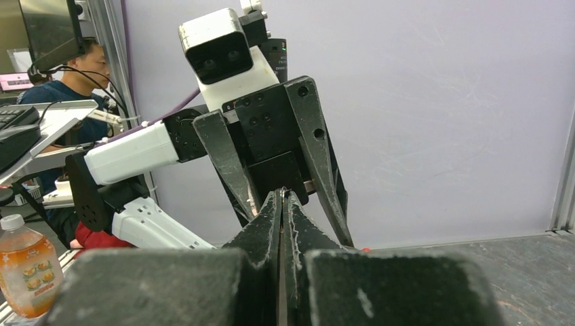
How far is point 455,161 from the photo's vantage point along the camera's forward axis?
2.282 feet

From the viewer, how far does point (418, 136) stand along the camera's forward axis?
67.7 centimetres

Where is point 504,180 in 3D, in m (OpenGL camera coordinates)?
(0.531, -0.040, -0.708)

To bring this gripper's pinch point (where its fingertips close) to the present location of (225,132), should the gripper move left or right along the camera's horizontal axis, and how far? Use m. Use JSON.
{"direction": "left", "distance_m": 0.040}

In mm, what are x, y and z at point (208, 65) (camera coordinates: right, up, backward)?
(-53, 68, -201)

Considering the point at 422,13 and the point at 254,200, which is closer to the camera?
the point at 254,200

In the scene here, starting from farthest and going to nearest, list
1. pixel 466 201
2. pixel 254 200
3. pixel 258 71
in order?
pixel 466 201
pixel 258 71
pixel 254 200

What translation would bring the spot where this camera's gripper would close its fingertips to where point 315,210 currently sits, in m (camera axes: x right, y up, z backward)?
(0.076, -0.100, -0.585)

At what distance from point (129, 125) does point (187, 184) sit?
0.185 meters

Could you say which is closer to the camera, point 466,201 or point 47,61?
point 47,61

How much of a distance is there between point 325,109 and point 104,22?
48.9cm

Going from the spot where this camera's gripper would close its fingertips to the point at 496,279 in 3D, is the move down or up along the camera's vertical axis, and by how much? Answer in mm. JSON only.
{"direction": "down", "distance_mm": 204}

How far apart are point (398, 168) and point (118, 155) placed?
22.95 inches

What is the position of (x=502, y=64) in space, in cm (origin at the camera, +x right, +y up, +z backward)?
(46.6, 21.3, -62.6)

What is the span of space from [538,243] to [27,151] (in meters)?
0.965

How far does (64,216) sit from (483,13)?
157.4 cm

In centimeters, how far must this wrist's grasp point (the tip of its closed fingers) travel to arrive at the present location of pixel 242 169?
6.0

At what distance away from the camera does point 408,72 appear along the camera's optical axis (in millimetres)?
634

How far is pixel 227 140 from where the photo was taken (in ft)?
0.668

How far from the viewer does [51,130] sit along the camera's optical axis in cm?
42.0

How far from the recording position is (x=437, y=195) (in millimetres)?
722

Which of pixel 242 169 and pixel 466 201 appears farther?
pixel 466 201

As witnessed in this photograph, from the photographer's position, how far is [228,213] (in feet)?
2.421

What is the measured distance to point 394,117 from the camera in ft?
2.178

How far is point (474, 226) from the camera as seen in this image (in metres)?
0.746

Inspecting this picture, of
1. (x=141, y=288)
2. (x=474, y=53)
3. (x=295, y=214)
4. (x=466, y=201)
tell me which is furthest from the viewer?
(x=466, y=201)

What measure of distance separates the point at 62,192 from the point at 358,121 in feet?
3.623
